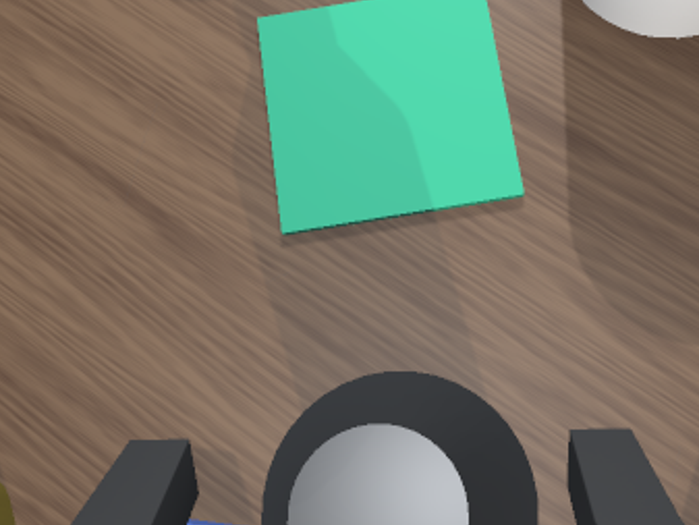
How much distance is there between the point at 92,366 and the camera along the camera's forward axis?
0.303 m

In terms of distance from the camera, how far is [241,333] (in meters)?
0.298

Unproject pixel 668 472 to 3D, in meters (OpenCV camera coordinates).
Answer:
(0.105, 0.069, 0.266)

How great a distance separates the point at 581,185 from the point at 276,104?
11.7 cm

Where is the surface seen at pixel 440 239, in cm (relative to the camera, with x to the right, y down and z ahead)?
(3.3, -0.8, 29.7)

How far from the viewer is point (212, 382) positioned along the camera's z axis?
295 mm

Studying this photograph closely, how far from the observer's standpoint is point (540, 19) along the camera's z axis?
31.5cm

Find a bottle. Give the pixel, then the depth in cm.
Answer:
[399,515], 13.6 cm

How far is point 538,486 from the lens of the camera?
0.270 metres

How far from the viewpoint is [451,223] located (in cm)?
29.8

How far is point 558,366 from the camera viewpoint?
280 millimetres

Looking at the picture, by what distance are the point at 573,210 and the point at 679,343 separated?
0.194 ft

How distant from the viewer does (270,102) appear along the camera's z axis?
1.041 ft

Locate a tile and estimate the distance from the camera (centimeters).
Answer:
[386,108], 31.0 centimeters
